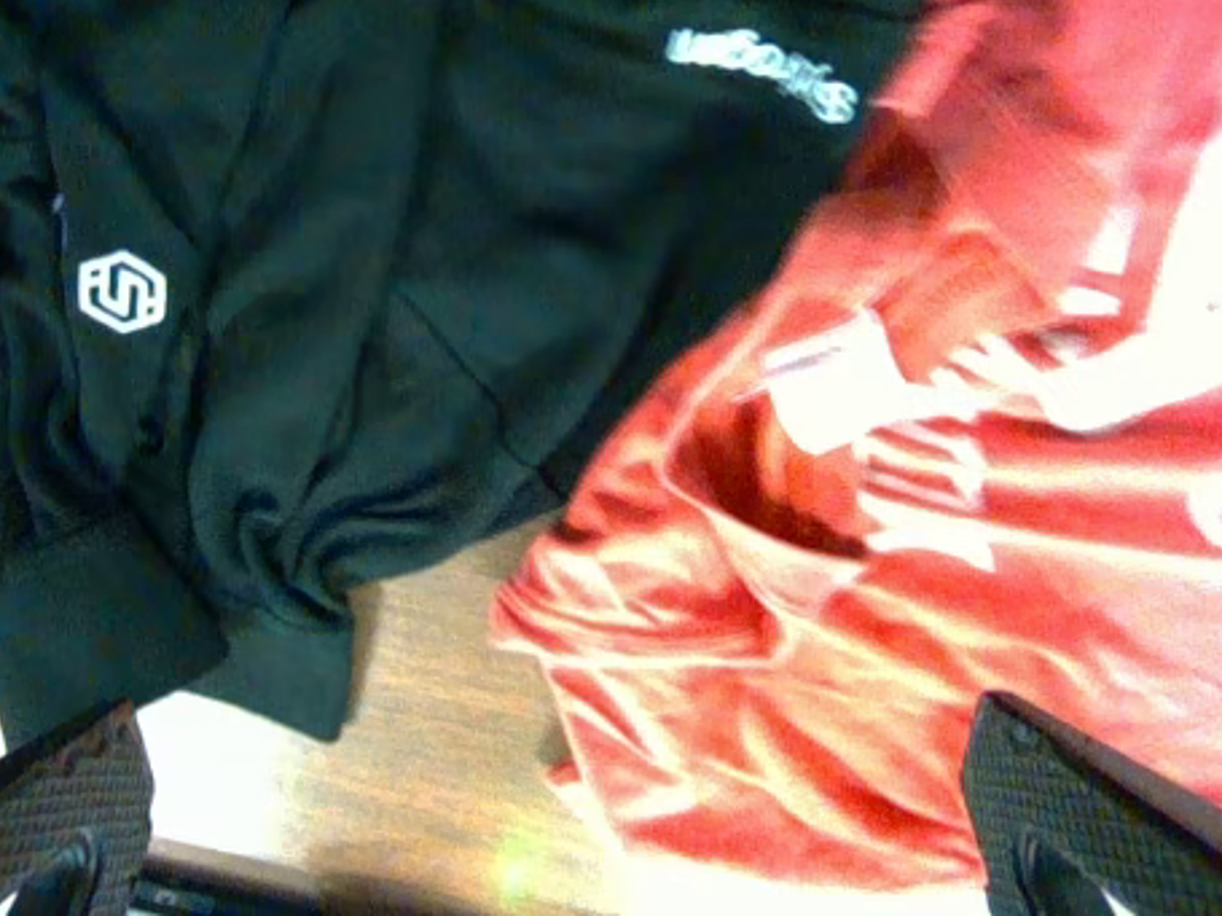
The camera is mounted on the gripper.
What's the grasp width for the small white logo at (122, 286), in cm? My estimate is 2.3 cm.
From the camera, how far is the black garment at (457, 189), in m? Depth: 0.231 m.
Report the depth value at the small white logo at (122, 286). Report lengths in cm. Estimated at 24.2 cm.
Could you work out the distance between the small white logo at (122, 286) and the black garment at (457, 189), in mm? Close to 99 mm.
